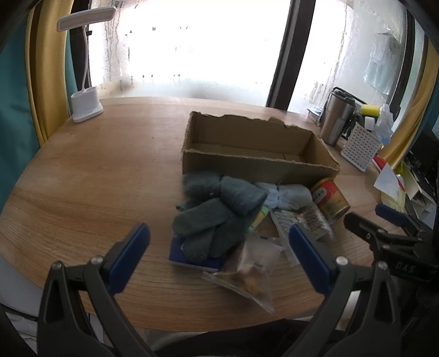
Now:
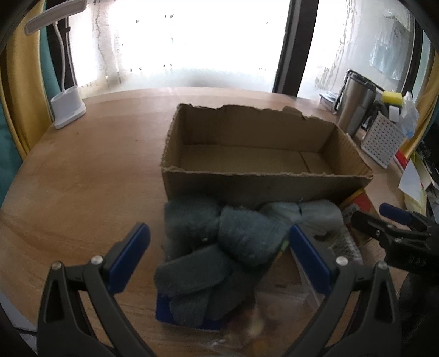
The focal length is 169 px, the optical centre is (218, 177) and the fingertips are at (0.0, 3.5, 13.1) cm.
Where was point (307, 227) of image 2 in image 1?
[283, 201]
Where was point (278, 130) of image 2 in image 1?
[265, 135]
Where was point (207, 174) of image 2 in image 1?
[214, 155]
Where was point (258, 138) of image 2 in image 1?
[250, 141]
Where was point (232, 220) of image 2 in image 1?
[230, 182]
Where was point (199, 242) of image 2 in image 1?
[207, 197]
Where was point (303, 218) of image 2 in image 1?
[280, 193]
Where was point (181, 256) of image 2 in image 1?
[194, 206]
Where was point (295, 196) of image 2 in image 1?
[275, 179]
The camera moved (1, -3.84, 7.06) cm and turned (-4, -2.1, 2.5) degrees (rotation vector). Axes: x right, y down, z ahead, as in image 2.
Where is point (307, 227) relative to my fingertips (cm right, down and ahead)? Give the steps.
In image 1: (283, 201)
Lens distortion: too large to triangulate
Estimated depth ≈ 15.1 cm
Right of the camera ≈ 9.2 cm
Down from the camera ≈ 5.1 cm
From the fingertips = (right, down, depth) - fingertips = (9.2, 5.1, 15.1) - (0.0, 3.5, 13.1) = (9.2, 1.6, 2.0) cm
If I closed now, would that point be between the fingertips? no
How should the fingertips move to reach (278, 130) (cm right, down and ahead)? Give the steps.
In image 1: (265, 135)
Lens distortion: too large to triangulate
Estimated depth ≈ 23.8 cm
Right of the camera ≈ 9.1 cm
Down from the camera ≈ -7.1 cm
From the fingertips = (right, down, depth) - fingertips = (9.1, -7.1, 23.8) - (0.0, 3.5, 13.1) = (9.1, -10.6, 10.7) cm
If I closed now, would that point be between the fingertips? no
